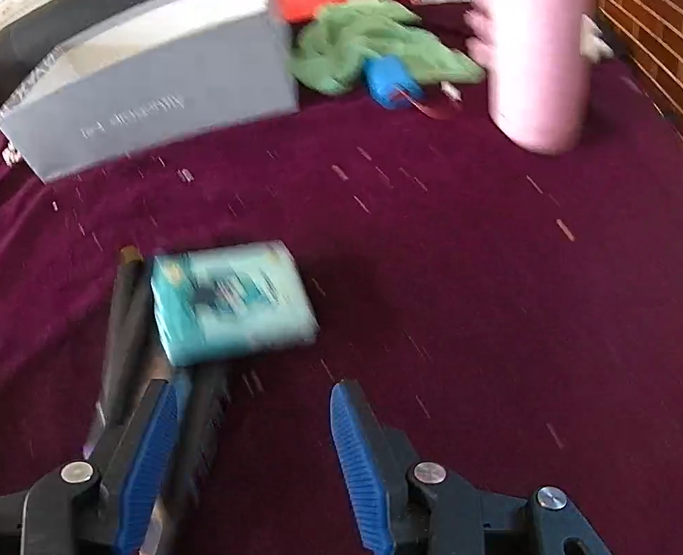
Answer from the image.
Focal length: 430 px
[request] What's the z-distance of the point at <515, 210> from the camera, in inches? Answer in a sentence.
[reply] The estimated depth of the point at <515, 210> from the camera is 10.0 inches.
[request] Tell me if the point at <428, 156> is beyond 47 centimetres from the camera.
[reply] No.
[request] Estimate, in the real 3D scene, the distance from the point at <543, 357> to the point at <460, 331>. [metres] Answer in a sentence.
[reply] The direct distance between the point at <543, 357> and the point at <460, 331> works out to 0.048 metres.
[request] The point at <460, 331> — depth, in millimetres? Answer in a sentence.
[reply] The range from the camera to the point at <460, 331> is 215 millimetres.
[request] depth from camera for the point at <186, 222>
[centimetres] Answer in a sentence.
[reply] In this image, the depth of the point at <186, 222> is roughly 29.4 centimetres.
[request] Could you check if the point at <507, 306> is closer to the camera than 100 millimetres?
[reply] No.
